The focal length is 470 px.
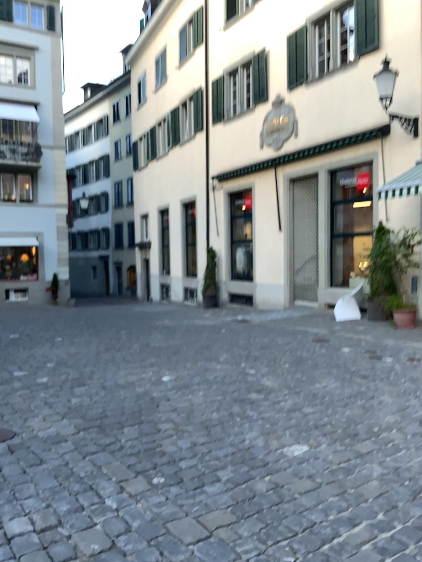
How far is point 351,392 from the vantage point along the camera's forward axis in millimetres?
4461

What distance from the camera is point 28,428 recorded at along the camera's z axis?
3.57m

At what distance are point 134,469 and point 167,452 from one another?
0.32m

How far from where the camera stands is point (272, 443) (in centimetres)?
329

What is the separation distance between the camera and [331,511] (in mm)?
2432

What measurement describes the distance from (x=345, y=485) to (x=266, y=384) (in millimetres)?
2083

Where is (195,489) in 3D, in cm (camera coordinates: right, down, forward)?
(-8, 120, 264)

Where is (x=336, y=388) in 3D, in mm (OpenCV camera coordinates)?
(1227, 1107, 4602)

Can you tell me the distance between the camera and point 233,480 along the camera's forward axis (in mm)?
2744

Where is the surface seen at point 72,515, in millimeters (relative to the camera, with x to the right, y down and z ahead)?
(-685, 1202, 2357)

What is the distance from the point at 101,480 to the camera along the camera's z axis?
2.73m

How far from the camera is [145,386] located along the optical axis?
4715 mm

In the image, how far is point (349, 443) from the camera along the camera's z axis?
10.8ft

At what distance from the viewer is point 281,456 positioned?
10.1ft
